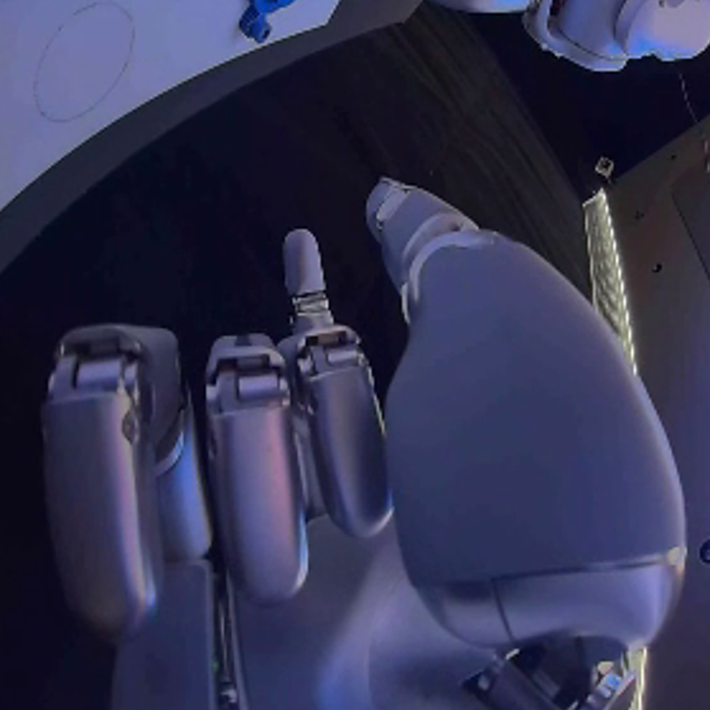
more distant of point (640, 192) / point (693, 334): Point (640, 192)
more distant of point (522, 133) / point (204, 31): Point (522, 133)
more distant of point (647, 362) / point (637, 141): Point (637, 141)
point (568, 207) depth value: 2.16 meters
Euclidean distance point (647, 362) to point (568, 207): 1.32 meters
